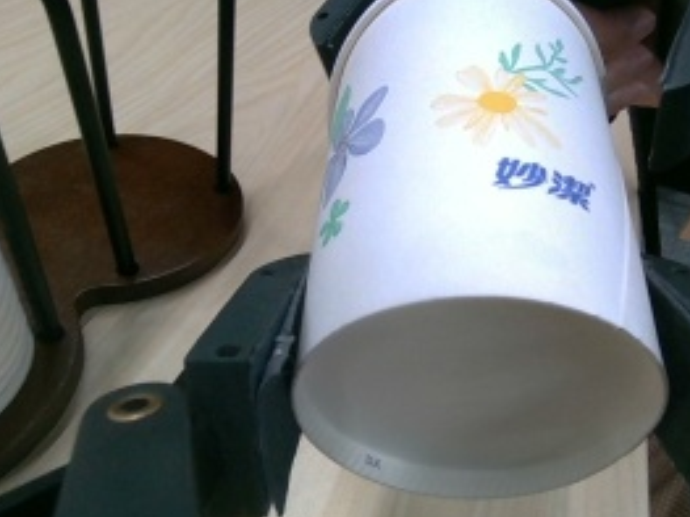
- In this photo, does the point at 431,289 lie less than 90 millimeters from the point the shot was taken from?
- Yes.
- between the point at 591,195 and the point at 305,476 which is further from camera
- The point at 305,476.
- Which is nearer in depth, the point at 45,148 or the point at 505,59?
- The point at 505,59.
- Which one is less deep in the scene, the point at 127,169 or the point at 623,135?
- The point at 127,169.
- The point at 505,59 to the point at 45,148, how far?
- 263 millimeters.
